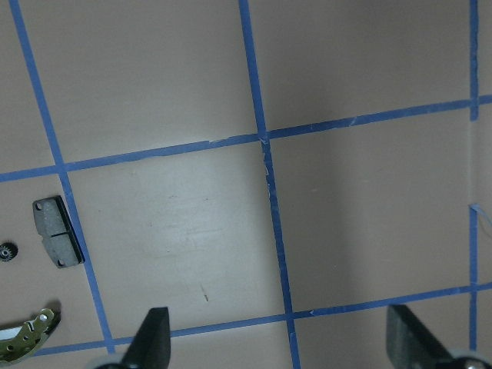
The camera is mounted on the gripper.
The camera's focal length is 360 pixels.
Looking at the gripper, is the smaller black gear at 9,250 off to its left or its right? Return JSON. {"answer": "left"}
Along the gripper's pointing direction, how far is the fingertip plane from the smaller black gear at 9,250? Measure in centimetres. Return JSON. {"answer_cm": 26.7}
